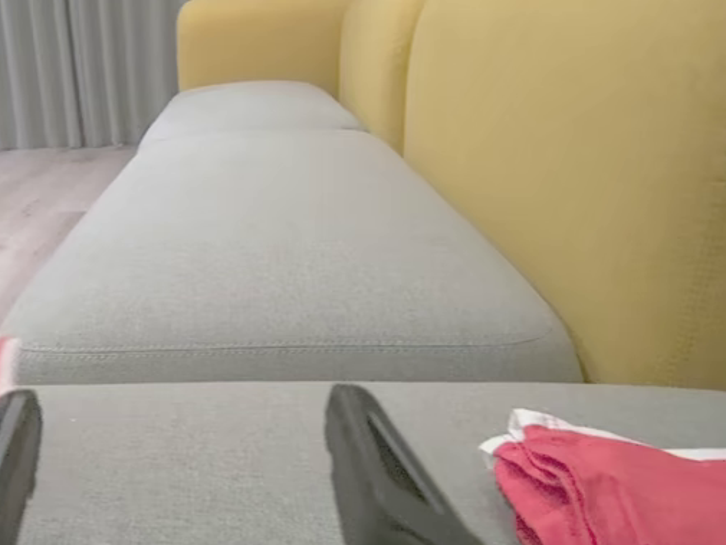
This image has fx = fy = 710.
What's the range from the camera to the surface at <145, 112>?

Relative to the camera, the surface at <145, 112> sits at a depth of 142.8 inches.

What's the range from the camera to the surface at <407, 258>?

Relative to the camera, the surface at <407, 258> sits at a depth of 30.1 inches.

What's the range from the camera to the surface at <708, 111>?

Relative to the camera, the surface at <708, 111> sits at a depth of 23.3 inches.

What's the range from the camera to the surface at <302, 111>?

Relative to the camera, the surface at <302, 111> sits at a depth of 75.9 inches.

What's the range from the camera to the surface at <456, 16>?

Relative to the camera, the surface at <456, 16> sits at a depth of 49.6 inches.

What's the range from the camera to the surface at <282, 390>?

Relative to the camera, the surface at <282, 390> sits at a depth of 18.7 inches.

